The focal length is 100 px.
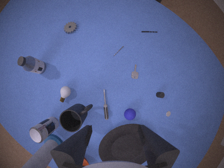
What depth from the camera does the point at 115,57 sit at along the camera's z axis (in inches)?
14.59

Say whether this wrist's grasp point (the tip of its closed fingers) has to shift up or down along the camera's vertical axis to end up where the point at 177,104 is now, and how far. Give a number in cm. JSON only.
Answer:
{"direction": "down", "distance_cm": 3.1}

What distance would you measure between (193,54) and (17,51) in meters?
0.913

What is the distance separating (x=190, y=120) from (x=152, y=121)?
0.246 meters

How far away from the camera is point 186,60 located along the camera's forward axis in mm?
400

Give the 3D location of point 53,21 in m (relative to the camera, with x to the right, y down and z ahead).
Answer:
(-0.267, -0.287, 0.353)

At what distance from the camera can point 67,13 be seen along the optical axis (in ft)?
1.180

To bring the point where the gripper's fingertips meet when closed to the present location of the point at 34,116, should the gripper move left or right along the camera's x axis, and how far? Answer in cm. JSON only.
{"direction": "left", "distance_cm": 33.9}

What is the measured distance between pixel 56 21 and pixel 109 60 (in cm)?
31.2

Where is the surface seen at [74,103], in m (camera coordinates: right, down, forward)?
(-0.137, 0.072, 0.353)

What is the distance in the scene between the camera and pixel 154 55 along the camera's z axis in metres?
0.385

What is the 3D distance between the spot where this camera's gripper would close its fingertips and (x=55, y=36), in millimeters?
420

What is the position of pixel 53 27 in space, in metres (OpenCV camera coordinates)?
(-0.260, -0.252, 0.353)

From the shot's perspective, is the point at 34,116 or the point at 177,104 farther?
the point at 177,104

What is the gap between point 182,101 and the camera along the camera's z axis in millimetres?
391

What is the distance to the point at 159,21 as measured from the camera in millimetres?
395

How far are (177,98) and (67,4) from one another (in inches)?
26.90

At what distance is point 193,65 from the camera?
1.325 ft

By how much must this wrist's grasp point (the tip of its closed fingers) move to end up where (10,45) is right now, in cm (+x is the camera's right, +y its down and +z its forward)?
(-55.1, -27.0, 19.8)

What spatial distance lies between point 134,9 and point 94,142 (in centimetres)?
61.1

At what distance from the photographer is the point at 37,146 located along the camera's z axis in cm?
32.9

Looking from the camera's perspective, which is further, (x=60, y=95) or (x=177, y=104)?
(x=177, y=104)

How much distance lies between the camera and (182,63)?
397 millimetres

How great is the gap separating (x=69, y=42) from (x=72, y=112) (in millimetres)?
273

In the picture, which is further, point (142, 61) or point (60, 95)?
point (142, 61)
